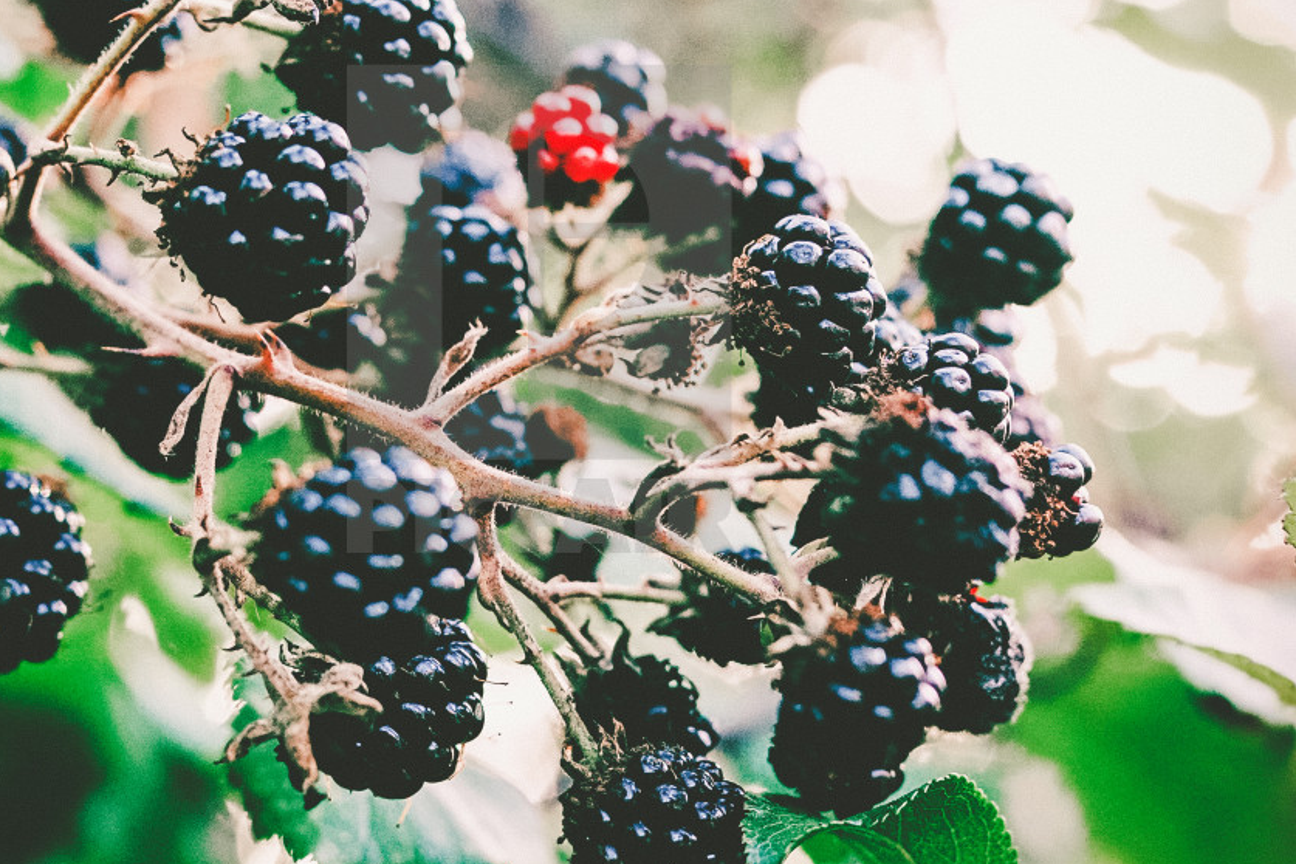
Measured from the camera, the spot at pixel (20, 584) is 16 cm away.
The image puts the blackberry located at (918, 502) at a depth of 13 cm.
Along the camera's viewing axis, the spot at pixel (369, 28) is 16 cm out.
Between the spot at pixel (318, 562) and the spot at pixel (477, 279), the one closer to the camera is the spot at pixel (318, 562).
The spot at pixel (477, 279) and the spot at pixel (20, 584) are 5 cm apart.
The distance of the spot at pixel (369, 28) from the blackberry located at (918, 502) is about 7 cm.
